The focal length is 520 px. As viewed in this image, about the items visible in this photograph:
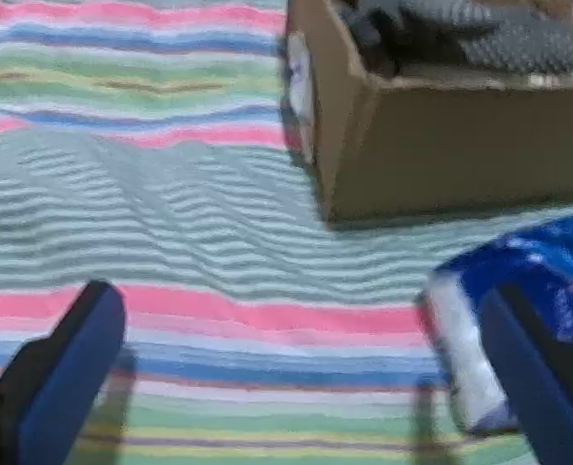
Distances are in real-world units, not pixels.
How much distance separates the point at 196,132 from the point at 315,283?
0.094 meters

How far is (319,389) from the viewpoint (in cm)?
15.1

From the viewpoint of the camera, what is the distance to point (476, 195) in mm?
190

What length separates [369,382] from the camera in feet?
0.507

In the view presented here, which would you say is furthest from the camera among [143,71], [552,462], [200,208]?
[143,71]

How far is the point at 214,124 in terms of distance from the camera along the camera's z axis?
22.8 centimetres

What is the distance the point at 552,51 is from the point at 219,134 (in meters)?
0.141

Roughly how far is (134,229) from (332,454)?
93mm

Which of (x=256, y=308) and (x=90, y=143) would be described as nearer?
(x=256, y=308)

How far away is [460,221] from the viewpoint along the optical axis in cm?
19.4

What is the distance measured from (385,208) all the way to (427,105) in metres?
0.053

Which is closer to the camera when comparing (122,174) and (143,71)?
(122,174)

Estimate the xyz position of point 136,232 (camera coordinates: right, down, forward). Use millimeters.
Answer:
(-49, 1, 164)

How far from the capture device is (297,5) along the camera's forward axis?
20.9cm

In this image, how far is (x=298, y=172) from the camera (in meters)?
0.210

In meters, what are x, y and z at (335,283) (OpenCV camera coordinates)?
(0.016, 0.017, 0.173)

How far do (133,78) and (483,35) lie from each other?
0.167 meters

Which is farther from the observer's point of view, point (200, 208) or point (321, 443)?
point (200, 208)

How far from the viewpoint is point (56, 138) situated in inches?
7.75

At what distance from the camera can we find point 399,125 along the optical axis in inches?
5.98

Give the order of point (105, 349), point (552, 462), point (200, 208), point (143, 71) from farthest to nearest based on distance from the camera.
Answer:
point (143, 71)
point (200, 208)
point (105, 349)
point (552, 462)

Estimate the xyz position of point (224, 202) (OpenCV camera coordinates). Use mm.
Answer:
(-22, -11, 187)

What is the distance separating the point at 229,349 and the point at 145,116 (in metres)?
0.137
